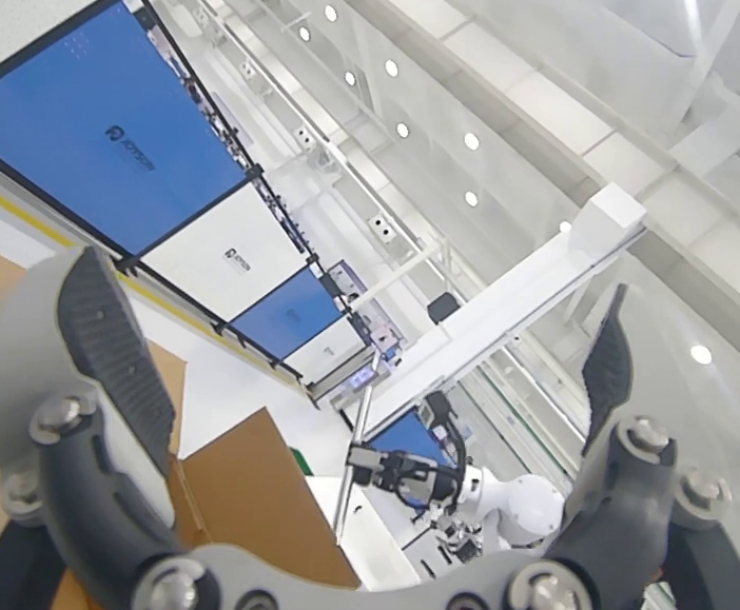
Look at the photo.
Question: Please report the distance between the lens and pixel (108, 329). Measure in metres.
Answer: 0.10m

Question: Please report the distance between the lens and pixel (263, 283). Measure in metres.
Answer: 4.16m

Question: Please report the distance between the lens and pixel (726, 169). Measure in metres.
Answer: 4.70m

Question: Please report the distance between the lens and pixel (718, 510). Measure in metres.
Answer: 0.08m

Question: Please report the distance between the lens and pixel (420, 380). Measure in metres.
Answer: 5.98m

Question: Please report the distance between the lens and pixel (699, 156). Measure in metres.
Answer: 4.68m

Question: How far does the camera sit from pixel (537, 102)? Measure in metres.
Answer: 5.47m

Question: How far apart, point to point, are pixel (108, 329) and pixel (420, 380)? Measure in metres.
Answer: 5.98m

